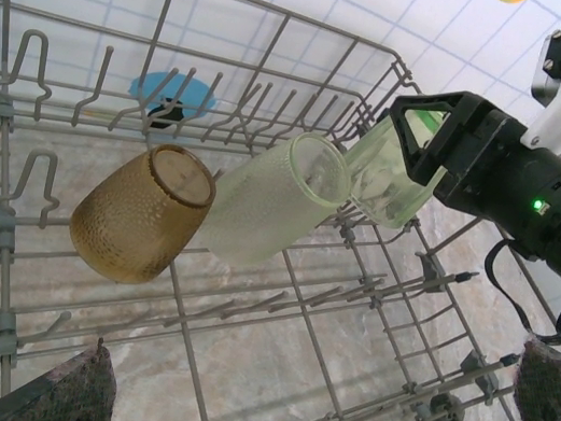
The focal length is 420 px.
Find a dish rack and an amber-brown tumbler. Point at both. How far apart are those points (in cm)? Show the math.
Dish rack: at (38, 110), depth ~ 34.7 cm
Amber-brown tumbler: at (141, 215), depth ~ 25.4 cm
Difference across the image ~ 15.3 cm
Depth difference = 34.7 - 25.4 = 9.3 cm
Straight-line distance = sqrt(difference across the image**2 + depth difference**2) = sqrt(15.3**2 + 9.3**2) = 17.9 cm
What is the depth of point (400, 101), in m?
0.325
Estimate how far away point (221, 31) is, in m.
0.410
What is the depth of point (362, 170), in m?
0.351
